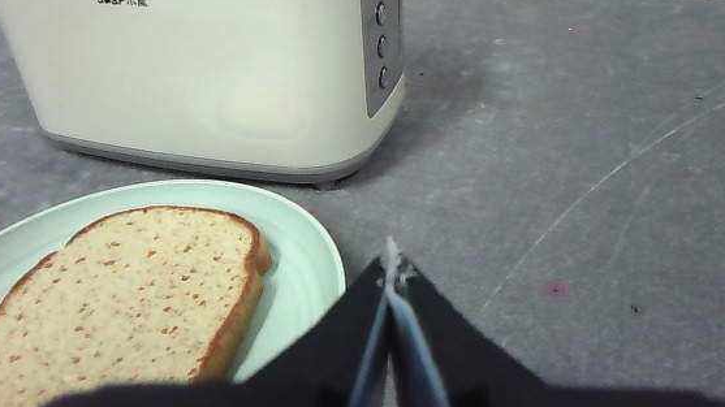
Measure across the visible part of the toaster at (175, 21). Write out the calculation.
True size ≈ 24.1 cm
Endpoints: (5, 30), (400, 10)
Size in the image = √((400 - 5)² + (30 - 10)²) = 396 px
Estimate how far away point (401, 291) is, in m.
0.111
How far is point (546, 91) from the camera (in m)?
0.483
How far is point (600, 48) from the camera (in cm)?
55.3
